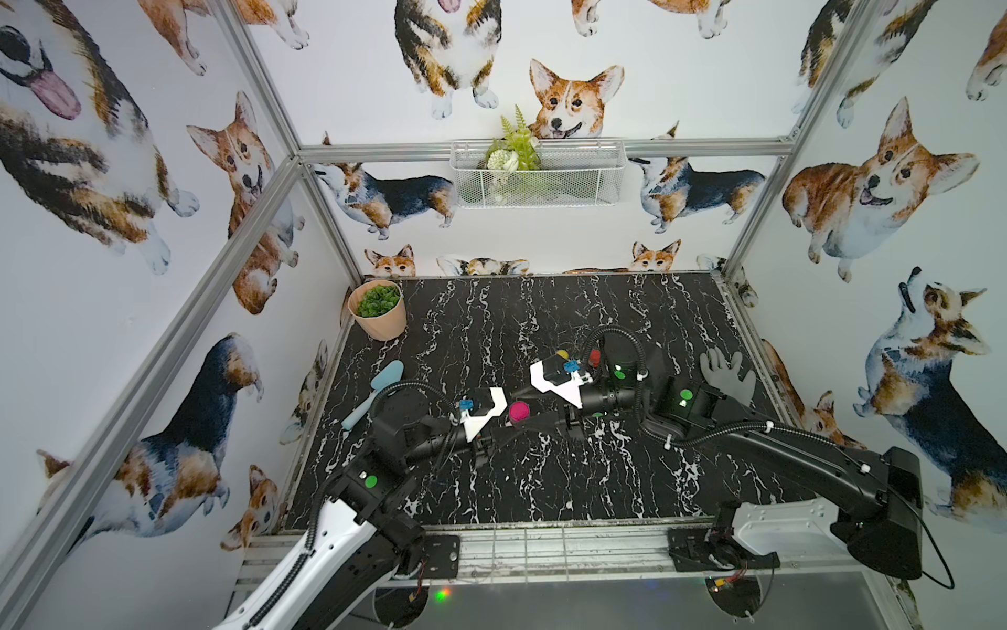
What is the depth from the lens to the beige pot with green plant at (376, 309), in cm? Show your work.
Opposite edges: (372, 277), (381, 341)
True span ≈ 17.6 cm
Span in the image = √((381 - 372)² + (341 - 277)²) = 65 px
Focal length ≈ 390 px
Distance = focal length × true span / span in the image = 390 × 17.6 / 65 = 105.6 cm
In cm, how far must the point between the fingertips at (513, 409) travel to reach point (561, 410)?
8.9
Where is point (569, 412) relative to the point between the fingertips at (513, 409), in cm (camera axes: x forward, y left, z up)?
-5.2, -8.1, 0.9
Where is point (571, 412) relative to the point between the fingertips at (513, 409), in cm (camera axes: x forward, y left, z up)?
-5.4, -8.4, 0.8
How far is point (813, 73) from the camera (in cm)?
84.8
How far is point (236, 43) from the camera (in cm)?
74.9
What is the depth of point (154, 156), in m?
0.585
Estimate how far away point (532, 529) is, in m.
0.798
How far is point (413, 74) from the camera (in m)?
0.839
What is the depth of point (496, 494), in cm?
82.7
